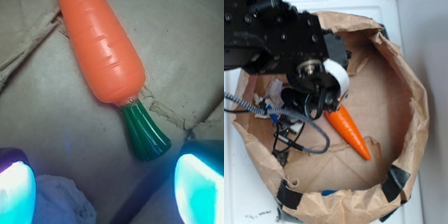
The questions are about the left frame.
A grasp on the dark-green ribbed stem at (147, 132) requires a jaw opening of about 0.016 meters.
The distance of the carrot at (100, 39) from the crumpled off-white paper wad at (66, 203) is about 0.079 meters.
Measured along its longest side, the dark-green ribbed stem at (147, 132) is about 0.030 meters.
